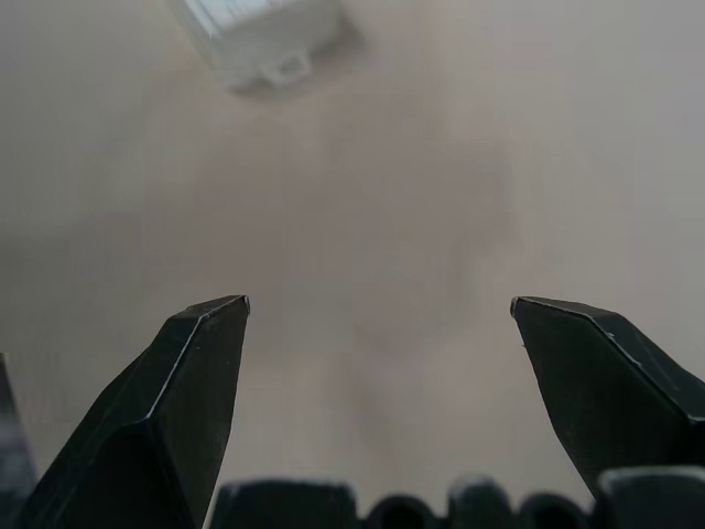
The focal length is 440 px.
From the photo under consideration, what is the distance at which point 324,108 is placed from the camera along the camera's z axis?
19.3 cm

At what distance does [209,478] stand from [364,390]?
0.082 m

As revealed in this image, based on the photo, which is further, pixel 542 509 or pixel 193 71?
pixel 193 71

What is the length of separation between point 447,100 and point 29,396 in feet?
0.684

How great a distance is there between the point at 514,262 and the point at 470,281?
0.069 ft

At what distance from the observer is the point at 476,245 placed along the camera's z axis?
0.178 metres

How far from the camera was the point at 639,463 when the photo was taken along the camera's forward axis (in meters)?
0.064

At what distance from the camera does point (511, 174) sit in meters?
0.190

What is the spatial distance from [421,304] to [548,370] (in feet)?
0.260

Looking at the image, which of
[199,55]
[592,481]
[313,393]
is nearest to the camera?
[592,481]

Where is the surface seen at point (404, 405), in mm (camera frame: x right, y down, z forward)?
(20, 48, 147)

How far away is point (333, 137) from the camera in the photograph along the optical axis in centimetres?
19.0

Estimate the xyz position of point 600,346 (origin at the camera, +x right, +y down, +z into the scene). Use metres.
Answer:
(0.042, 0.014, 0.071)

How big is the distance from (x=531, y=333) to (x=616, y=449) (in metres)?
0.030

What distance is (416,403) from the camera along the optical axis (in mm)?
147

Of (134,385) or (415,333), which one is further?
(415,333)

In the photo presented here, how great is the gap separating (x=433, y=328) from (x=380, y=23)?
149 millimetres

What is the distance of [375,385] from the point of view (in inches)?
5.93

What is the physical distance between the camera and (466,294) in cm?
16.8

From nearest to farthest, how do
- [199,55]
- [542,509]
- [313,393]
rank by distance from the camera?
[542,509], [313,393], [199,55]

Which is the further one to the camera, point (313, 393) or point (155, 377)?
point (313, 393)

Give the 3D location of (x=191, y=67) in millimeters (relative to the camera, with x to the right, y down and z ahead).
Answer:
(-70, -88, 194)

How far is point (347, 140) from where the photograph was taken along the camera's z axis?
190 mm
